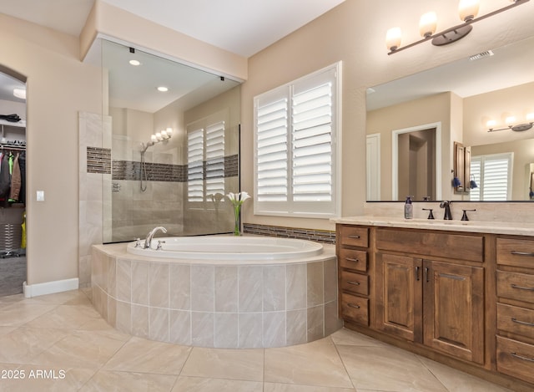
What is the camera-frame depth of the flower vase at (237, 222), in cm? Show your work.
Opposite edges: (237, 205), (237, 235)
Actual span parallel to the image plane ≈ 37.7 cm
Span in pixels = 235 - 205 = 30 px
Focal length ≈ 300 px
Distance = focal length × actual span / span in pixels = 300 × 37.7 / 30 = 377.0 cm
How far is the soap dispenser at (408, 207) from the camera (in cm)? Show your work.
Opposite edges: (408, 196), (408, 219)
Actual span parallel to the image plane ≈ 17.5 cm
Span in pixels = 219 - 196 = 23 px
Distance = focal length × actual span / span in pixels = 300 × 17.5 / 23 = 228.3 cm
